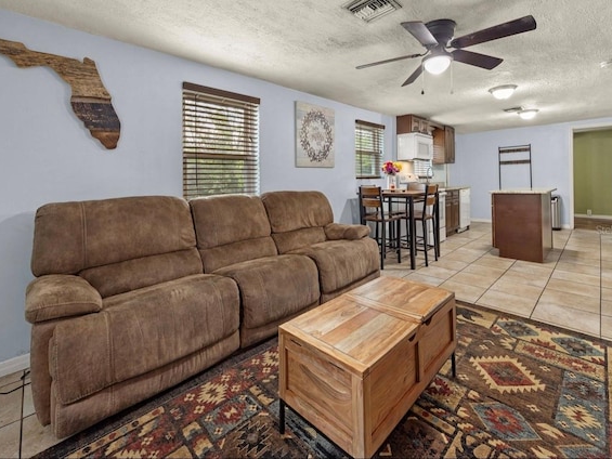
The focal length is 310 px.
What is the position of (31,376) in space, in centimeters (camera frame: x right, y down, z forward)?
(-124, 66, 139)

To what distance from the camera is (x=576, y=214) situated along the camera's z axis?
816 cm

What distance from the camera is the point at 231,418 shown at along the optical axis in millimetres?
1521

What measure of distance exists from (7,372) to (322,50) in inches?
132

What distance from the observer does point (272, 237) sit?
9.87 ft

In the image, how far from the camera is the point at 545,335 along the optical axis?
2277 mm

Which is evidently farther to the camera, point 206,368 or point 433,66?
point 433,66

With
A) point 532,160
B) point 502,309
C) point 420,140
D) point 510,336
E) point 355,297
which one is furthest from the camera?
point 532,160

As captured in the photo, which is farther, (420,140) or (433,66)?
(420,140)

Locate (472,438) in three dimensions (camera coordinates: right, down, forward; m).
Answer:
(0.73, 0.91, 1.38)

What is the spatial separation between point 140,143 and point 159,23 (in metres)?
0.90

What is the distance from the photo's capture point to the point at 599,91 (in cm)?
433

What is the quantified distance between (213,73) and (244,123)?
0.55 m

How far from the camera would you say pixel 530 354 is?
2.03m

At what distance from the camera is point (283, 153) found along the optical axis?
369cm

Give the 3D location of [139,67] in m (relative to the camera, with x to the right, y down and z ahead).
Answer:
(-1.37, -1.33, 2.54)

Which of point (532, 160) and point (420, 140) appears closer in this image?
point (420, 140)

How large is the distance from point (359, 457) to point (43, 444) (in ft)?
4.63

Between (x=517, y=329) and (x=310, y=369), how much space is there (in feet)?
6.17

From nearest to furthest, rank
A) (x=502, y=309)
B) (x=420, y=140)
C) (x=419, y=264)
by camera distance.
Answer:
1. (x=502, y=309)
2. (x=419, y=264)
3. (x=420, y=140)

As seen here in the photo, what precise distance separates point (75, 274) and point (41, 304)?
0.59 m

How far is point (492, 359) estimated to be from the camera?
6.50 feet

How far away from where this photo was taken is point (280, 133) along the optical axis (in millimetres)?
3658
